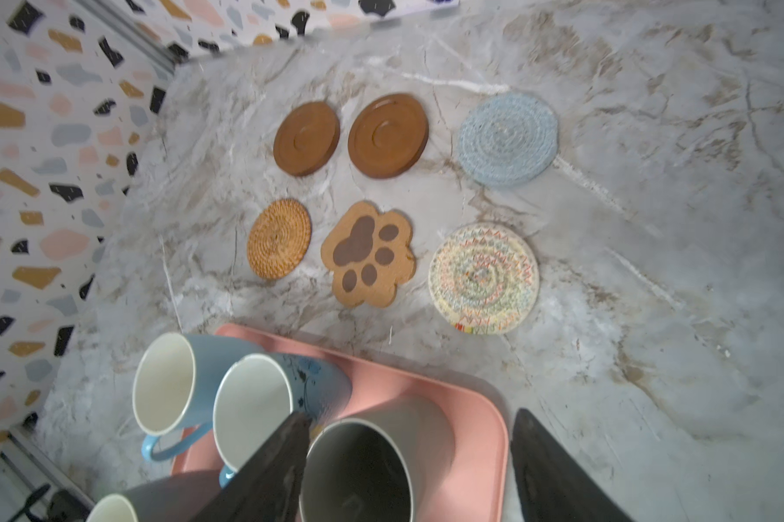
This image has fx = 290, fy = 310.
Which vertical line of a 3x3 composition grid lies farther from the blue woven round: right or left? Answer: Left.
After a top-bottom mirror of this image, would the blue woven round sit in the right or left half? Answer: Right.
